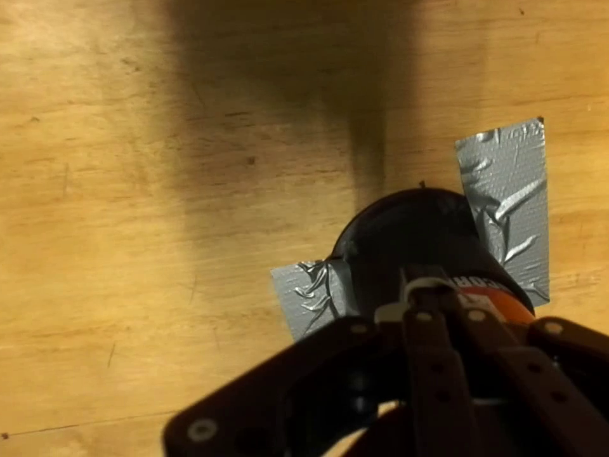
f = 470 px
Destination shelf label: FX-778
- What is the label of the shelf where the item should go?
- The destination shelf label is FX-778.
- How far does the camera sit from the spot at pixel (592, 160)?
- About 250 millimetres
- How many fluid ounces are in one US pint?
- 16 fluid ounces
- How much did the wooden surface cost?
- I can't tell from the photo.
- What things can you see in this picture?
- I can see a wooden surface, strips of silver tape, a dark rounded object with some orange on it, and a black gripper.
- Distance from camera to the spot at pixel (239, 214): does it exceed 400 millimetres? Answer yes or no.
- No
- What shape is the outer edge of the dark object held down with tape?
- Its visible outer edge is rounded.
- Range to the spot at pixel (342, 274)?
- About 266 millimetres
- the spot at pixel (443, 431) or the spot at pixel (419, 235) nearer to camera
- The spot at pixel (443, 431)
